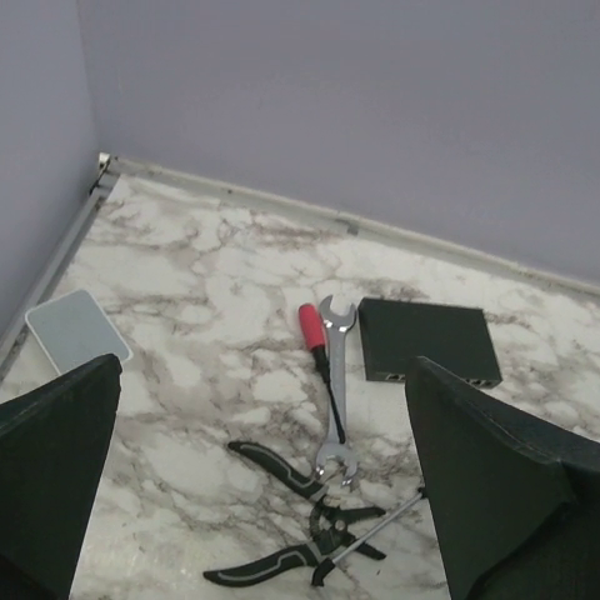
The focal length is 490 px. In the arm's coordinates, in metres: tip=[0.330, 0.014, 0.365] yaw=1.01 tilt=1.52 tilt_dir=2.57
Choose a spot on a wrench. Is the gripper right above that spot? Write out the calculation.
Wrench: pixel (336, 324)
Going straight down, the gripper lands at: (192, 565)
Gap right in the image ≈ 0.142 m
Gap up in the image ≈ 0.258 m
Image right, in the arm's axes = (cos(yaw), sin(yaw)) = (cos(1.01), sin(1.01)) = (0.532, 0.847)
Image up, in the arm's axes = (-sin(yaw), cos(yaw)) = (-0.847, 0.532)
Move = gap right * image right + gap up * image up = 0.142 * (0.532, 0.847) + 0.258 * (-0.847, 0.532) = (-0.143, 0.258) m
Target = tip + move = (0.330, 0.014) + (-0.143, 0.258) = (0.187, 0.272) m
Length of the move = sqrt((-0.143)^2 + 0.258^2) = 0.295 m
Lined up (within 0.02 m)? 0.295 >= 0.02, so no
